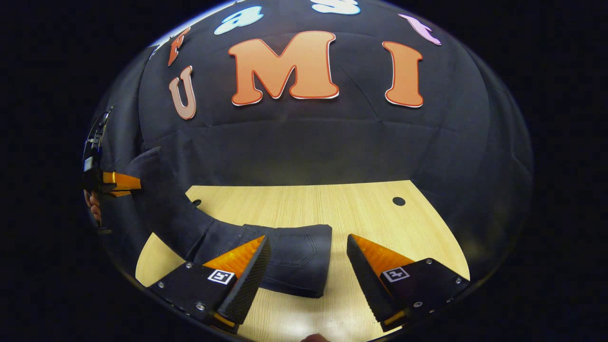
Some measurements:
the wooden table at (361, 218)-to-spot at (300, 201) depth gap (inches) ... 4.2
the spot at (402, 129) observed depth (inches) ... 17.9
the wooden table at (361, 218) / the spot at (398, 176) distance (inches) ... 12.5
